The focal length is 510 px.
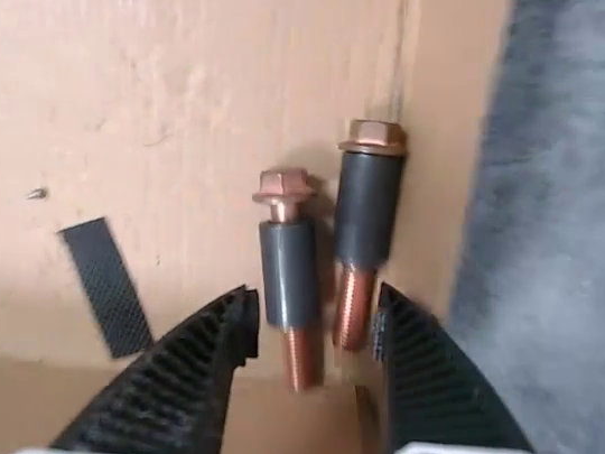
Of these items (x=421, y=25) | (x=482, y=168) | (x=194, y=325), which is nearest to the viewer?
(x=194, y=325)

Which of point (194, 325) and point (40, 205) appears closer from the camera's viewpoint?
point (194, 325)

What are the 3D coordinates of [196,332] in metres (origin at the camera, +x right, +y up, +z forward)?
(-0.024, -0.024, 0.113)

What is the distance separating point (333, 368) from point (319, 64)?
3.73 inches

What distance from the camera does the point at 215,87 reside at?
15.1 cm

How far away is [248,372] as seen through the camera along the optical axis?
0.168 meters

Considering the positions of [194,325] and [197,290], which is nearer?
[194,325]

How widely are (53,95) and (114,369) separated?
9.0 cm

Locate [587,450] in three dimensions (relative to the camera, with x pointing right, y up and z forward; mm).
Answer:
(95, -75, 170)

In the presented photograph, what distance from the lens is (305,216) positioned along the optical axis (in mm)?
151

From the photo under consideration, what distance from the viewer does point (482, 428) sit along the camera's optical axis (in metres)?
0.086

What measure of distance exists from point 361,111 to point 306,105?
0.016 meters

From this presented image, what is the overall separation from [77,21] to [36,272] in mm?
80

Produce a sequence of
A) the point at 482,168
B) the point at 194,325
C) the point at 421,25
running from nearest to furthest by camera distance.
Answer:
1. the point at 194,325
2. the point at 421,25
3. the point at 482,168

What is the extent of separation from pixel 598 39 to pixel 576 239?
59mm

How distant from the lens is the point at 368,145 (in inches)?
5.38

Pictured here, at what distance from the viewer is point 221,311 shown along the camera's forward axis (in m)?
0.122

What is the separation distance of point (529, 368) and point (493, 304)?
25 mm

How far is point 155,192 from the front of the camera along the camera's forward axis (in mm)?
159

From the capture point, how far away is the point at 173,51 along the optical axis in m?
0.150

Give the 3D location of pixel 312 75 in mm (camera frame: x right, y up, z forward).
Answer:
(3, 44, 149)

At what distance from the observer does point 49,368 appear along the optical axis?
16.9 centimetres

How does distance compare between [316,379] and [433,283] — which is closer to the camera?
[433,283]
